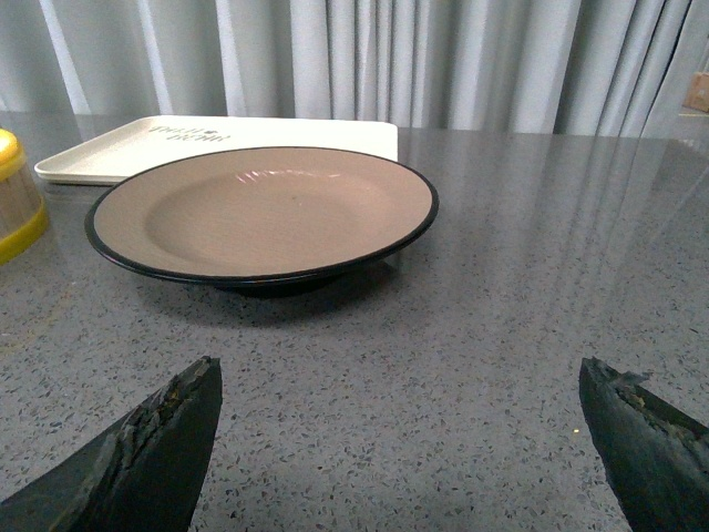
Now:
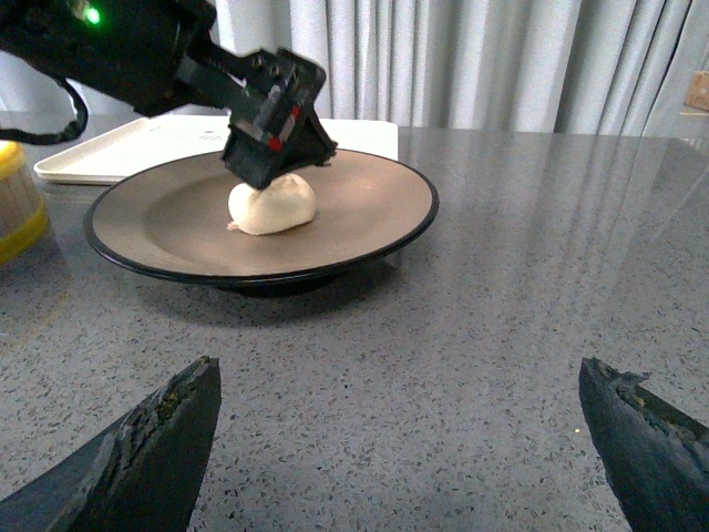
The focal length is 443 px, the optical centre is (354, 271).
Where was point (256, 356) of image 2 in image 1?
[257, 356]
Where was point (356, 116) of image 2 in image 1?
[355, 117]
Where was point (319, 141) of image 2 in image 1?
moved
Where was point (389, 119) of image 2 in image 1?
[388, 120]
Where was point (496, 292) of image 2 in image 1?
[496, 292]
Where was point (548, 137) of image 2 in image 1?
[548, 139]
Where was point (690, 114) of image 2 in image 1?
[689, 115]
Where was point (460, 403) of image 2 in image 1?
[459, 404]
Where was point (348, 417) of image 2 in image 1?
[348, 417]
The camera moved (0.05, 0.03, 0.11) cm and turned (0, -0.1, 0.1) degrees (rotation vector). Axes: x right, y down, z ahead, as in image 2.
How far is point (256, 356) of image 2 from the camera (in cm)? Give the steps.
Same point in image 1: (257, 356)
Lens distortion: small
Without the rotation = (257, 356) rotated by (0, 0.1, -0.1) degrees = (258, 356)
Parallax in x = 258 − 256 = 2 px, too small to triangulate
Depth by eye ≈ 22.8 cm
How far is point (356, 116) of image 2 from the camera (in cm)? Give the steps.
Same point in image 1: (355, 117)
Lens distortion: small
Without the rotation = (355, 117) rotated by (0, 0.1, -0.1) degrees = (356, 117)
Parallax in y = 117 − 116 = 1 px, too small to triangulate
Depth by eye ≈ 70.4 cm
